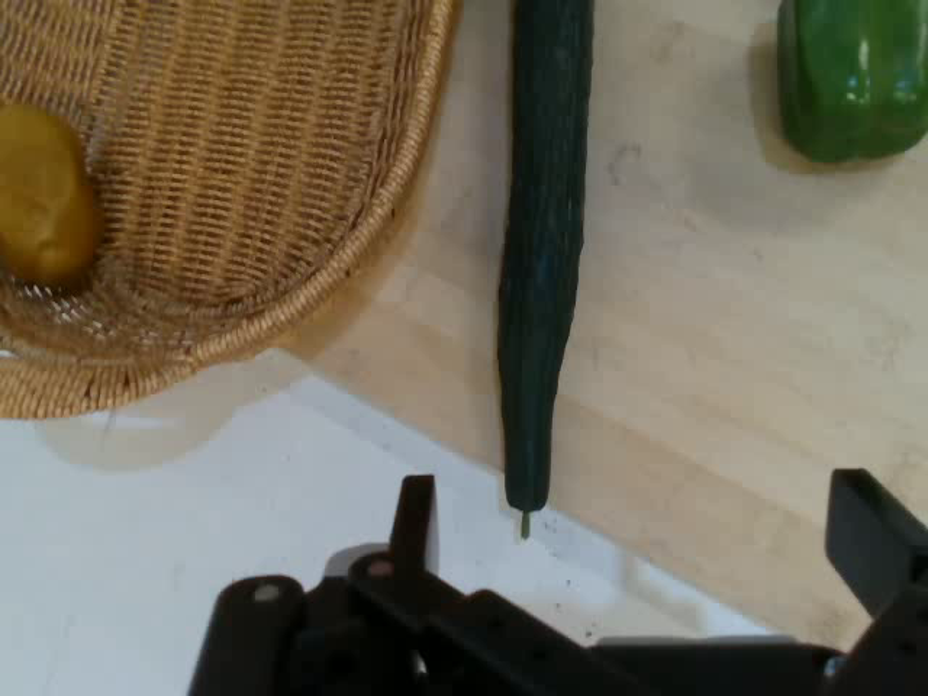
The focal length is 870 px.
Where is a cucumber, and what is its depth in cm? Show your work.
Pixel: (553, 51)
Opposite edges: (502, 265), (577, 269)
Size in the image = √((577 - 502)² + (269 - 265)²) = 75 px
Actual size ≈ 3.4 cm
Depth = focal length · actual size / size in the image = 870 · 3.4 / 75 = 39.4 cm
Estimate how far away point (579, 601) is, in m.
0.384
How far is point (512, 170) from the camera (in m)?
0.407
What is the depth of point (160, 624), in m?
0.424
